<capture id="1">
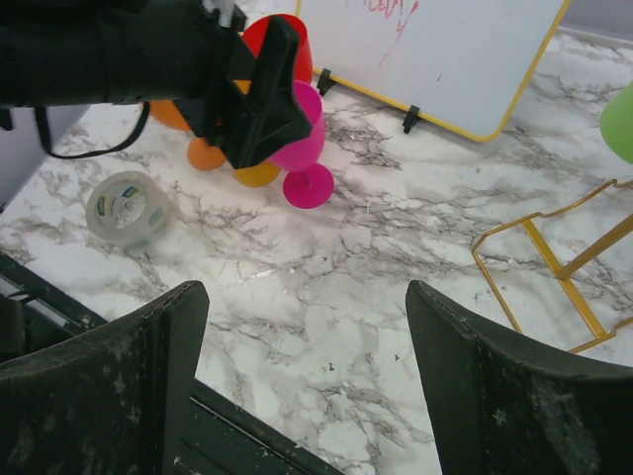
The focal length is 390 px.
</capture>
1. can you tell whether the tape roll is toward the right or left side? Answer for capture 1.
left
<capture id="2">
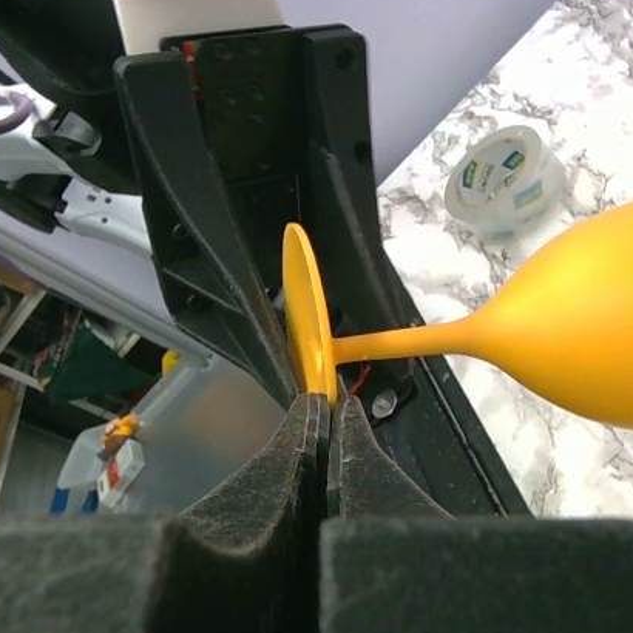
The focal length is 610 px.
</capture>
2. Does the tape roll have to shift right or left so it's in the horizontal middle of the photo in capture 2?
left
